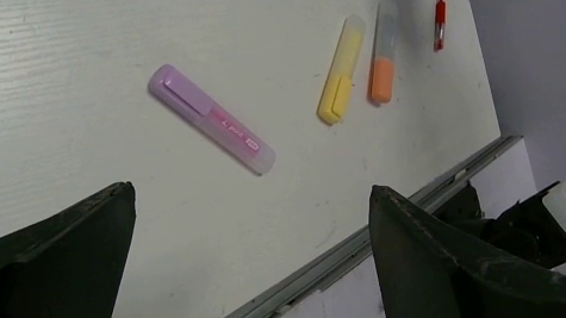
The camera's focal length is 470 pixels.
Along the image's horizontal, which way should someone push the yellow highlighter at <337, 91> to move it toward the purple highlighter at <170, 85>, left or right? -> left
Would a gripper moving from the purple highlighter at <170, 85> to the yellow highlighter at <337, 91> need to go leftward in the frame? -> no
